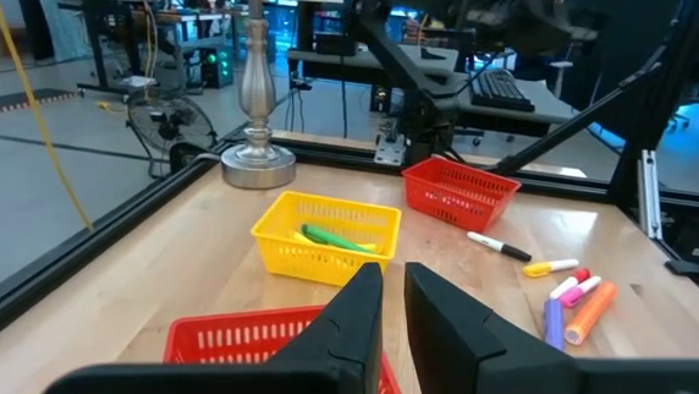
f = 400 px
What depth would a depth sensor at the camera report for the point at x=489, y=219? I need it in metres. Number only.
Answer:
0.549
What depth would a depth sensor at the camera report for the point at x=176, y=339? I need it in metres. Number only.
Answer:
0.284
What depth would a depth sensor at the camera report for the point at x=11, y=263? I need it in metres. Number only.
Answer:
1.651
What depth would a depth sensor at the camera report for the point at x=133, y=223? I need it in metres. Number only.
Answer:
0.507
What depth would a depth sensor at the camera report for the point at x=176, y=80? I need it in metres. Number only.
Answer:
3.681
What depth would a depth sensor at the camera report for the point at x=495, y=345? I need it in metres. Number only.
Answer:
0.061
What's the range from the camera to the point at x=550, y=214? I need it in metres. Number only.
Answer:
0.640
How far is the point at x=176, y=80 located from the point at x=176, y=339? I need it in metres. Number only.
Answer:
3.888
